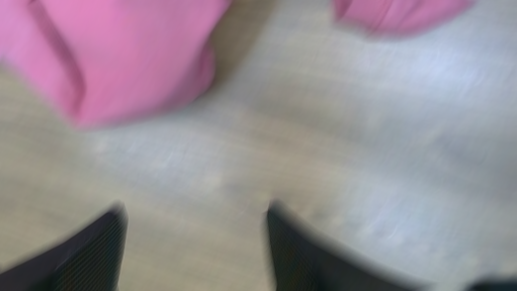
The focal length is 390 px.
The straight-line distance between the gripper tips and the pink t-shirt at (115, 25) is 6 inches.
